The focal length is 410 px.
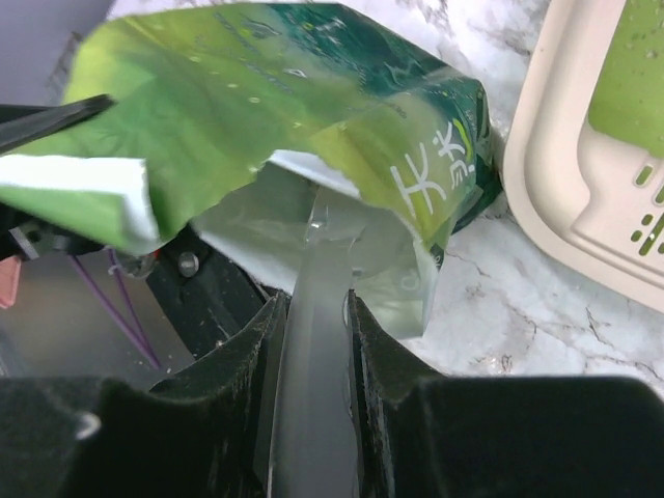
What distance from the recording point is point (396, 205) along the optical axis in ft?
0.505

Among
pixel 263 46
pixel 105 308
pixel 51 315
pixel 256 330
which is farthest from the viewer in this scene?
pixel 51 315

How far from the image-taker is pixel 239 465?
0.071 m

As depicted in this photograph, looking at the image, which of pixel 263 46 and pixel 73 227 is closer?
pixel 73 227

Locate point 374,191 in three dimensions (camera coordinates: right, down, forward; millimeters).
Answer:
(14, -22, 147)

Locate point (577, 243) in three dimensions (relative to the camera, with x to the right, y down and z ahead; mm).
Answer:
(136, -4, 226)

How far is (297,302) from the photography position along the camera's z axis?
137mm

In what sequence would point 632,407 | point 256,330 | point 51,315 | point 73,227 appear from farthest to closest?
point 51,315 → point 73,227 → point 256,330 → point 632,407

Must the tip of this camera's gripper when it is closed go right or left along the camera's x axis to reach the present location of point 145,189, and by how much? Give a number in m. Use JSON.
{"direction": "left", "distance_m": 0.055}

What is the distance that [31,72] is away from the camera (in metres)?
0.576

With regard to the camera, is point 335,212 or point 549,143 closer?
point 335,212

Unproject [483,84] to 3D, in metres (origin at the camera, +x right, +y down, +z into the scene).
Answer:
(0.121, -0.135, 0.328)

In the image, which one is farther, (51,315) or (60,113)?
(51,315)

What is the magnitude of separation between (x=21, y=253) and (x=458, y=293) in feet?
0.984

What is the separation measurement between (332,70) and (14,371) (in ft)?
2.504

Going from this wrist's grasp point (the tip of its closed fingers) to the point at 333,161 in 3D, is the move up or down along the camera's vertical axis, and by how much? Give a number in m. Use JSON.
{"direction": "up", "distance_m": 0.051}

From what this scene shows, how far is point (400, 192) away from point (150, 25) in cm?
15.1

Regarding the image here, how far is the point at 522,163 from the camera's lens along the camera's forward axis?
24.0cm

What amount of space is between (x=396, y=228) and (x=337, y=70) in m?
0.092

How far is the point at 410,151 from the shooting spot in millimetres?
169

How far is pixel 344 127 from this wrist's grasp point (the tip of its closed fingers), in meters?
0.068

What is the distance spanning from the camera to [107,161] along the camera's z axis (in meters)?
0.134

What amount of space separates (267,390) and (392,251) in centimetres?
10.5

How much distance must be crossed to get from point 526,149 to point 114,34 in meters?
0.224

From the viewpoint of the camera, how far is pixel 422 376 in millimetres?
78

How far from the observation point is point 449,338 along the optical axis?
350 mm

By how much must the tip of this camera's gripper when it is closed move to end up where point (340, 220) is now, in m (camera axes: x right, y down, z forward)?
(0.009, -0.033, 0.026)
